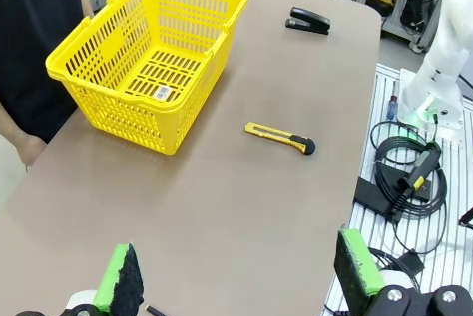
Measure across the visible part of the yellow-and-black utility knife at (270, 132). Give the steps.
True size ≈ 14.3 cm
Endpoints: (247, 123), (314, 149)
Size in pixels = √((314 − 247)² + (149 − 123)²) = 72 px
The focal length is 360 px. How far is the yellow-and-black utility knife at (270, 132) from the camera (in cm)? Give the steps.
Distance = focal length × true size ÷ size in pixels = 360 × 14.3 ÷ 72 = 71.5 cm
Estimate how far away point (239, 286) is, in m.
0.538
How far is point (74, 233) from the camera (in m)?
0.581
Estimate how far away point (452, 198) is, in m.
0.786
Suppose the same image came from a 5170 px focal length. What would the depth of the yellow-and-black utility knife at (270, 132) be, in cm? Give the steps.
Distance = focal length × true size ÷ size in pixels = 5170 × 14.3 ÷ 72 = 1026.8 cm
